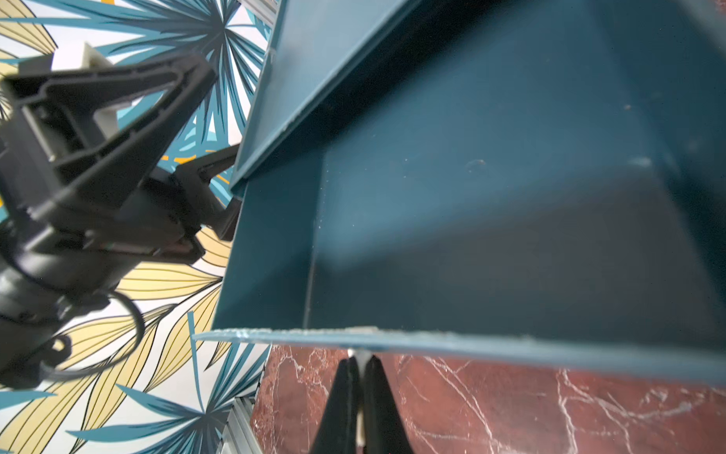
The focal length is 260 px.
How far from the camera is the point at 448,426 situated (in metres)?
0.25

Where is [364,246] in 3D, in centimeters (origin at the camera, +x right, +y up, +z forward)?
(0.1, -1.1, 15.8)

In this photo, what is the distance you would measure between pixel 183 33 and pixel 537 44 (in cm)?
58.5

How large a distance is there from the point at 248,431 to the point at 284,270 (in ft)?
1.51

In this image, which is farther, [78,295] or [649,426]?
[649,426]

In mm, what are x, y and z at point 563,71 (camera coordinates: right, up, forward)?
(76, 55, 101)

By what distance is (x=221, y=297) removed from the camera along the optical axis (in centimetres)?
15.1

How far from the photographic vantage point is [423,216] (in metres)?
0.13

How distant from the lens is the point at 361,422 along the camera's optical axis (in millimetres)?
71

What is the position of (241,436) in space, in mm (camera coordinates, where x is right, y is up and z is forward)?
(-224, -360, 488)

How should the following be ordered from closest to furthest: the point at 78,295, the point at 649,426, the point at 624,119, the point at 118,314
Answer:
1. the point at 624,119
2. the point at 78,295
3. the point at 649,426
4. the point at 118,314

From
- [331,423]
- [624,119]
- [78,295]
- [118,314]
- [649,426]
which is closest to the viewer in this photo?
[331,423]

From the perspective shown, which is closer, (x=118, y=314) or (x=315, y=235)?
(x=315, y=235)

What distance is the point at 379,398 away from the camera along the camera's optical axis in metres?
0.07

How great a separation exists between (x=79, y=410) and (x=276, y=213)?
51.1 centimetres

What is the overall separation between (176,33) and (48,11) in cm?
15.3

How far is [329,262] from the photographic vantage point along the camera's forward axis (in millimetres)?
182

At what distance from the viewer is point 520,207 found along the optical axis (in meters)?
0.10

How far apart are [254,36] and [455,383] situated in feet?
2.18

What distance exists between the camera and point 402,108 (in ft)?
0.52

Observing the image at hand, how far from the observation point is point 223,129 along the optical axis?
50.8 cm

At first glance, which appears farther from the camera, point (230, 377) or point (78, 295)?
point (230, 377)

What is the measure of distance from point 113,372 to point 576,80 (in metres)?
0.64
